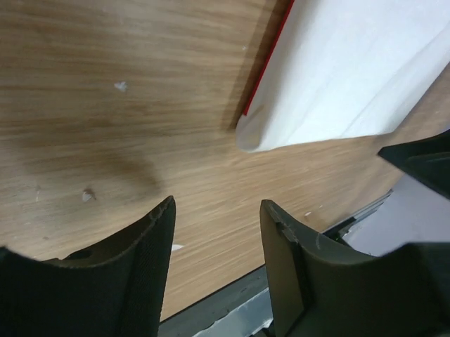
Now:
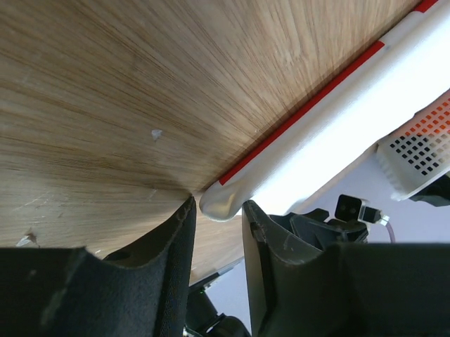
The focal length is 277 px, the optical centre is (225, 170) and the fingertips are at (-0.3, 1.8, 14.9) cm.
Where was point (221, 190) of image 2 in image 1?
[249, 121]
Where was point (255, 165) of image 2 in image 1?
[266, 83]
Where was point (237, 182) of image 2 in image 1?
[260, 108]
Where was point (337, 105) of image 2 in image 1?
out of view
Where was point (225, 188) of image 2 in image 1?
[251, 118]
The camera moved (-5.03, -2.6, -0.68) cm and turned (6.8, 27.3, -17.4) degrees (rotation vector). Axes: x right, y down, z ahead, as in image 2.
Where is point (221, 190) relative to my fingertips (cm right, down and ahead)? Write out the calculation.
Match in image 1: (249, 121)
Lens distortion: small
Without the rotation = (249, 121) rotated by (-6.8, -27.3, 17.4) degrees = (124, 141)
Disparity in x = 124 − 221 = -97 px
Pixels from centre = 124 − 225 = -101 px
Depth = (focal length × move right − pixels from centre × move ahead) / disparity = (277 × (-5.03) − (-101) × (-0.68)) / (-97) = (-1393.31 − 68.68) / (-97) = -1461.99 / (-97) = 15.1 cm
Right of the camera = (x − centre x) × depth / focal length = (221 − 225) × 15.1 / 277 = -0.2 cm
Down from the camera = (y − centre y) × depth / focal length = (190 − 170) × 15.1 / 277 = 1.1 cm
Offset = (right, down, depth) − fingertips = (-0.2, 1.1, 15.1) − (-0.3, 1.8, 14.9) = (0.1, -0.7, 0.2) cm
Between the fingers? maybe
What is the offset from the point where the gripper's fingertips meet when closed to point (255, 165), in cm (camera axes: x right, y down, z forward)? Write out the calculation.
Match in image 1: (266, 83)
Lens distortion: small
Without the rotation = (266, 83) rotated by (-6.8, -27.3, 17.4) degrees = (153, 112)
Disparity in x = 153 − 255 = -102 px
Pixels from centre = 153 − 225 = -72 px
Depth = (focal length × move right − pixels from centre × move ahead) / disparity = (277 × (-5.03) − (-72) × (-0.68)) / (-102) = (-1393.31 − 48.96) / (-102) = -1442.27 / (-102) = 14.1 cm
Right of the camera = (x − centre x) × depth / focal length = (255 − 225) × 14.1 / 277 = 1.5 cm
Down from the camera = (y − centre y) × depth / focal length = (165 − 170) × 14.1 / 277 = -0.3 cm
Offset = (right, down, depth) − fingertips = (1.5, -0.3, 14.1) − (-0.3, 1.8, 14.9) = (1.8, -2.1, -0.8) cm
Between the fingers? no
